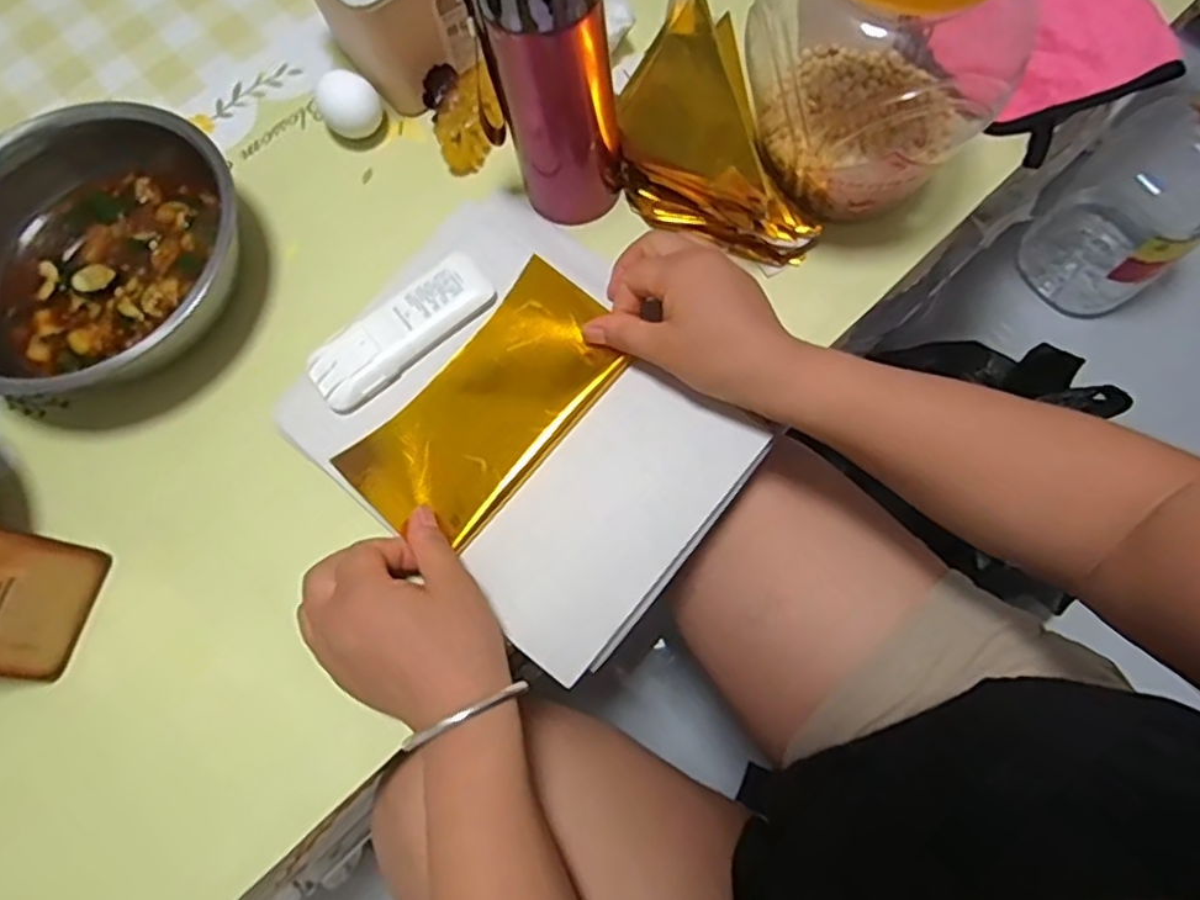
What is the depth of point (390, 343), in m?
0.46
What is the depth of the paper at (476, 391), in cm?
44.9
